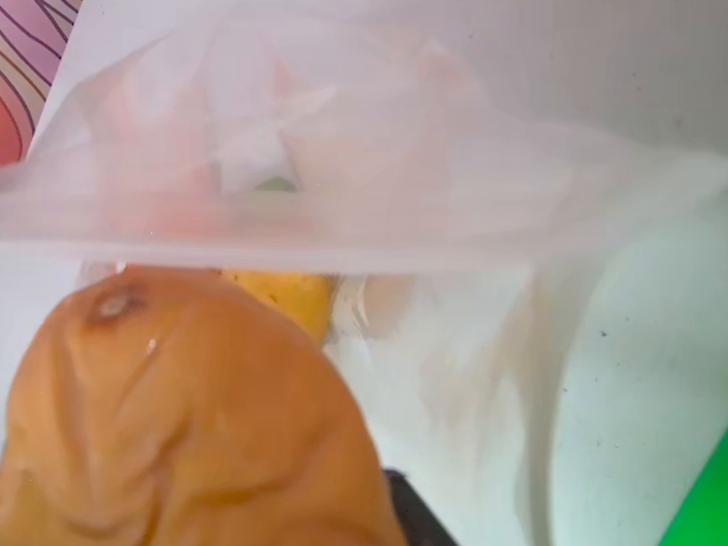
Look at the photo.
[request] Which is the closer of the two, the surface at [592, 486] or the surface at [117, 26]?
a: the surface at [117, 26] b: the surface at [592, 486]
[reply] b
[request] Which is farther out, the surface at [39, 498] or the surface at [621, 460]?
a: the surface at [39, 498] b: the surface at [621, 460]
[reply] b
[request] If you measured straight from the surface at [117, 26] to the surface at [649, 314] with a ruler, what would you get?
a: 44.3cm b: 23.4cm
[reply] a
